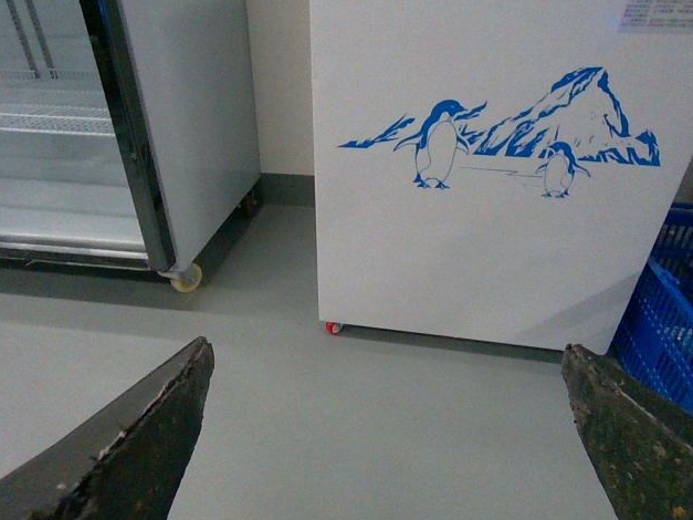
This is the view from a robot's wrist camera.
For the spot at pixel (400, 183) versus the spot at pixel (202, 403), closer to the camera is the spot at pixel (202, 403).
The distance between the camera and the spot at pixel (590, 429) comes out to 0.088 m.
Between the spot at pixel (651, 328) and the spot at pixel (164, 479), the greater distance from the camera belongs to the spot at pixel (651, 328).
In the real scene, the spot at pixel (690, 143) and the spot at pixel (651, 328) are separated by 0.280 m, point to point.
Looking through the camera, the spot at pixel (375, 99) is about 0.593 m away.
